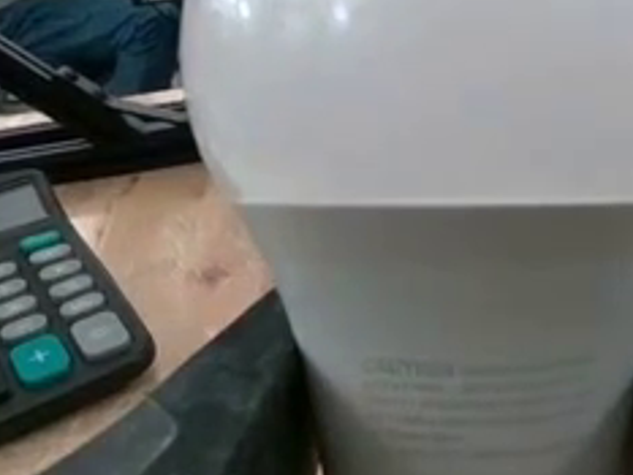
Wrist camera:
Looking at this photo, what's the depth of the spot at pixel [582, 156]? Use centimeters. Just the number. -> 7.0
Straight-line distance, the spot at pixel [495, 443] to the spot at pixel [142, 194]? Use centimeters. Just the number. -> 43.6
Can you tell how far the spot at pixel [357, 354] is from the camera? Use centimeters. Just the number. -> 8.2
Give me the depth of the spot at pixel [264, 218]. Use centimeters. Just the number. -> 8.2
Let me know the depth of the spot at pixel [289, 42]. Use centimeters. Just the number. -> 7.3
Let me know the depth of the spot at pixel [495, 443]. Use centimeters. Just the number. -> 8.2
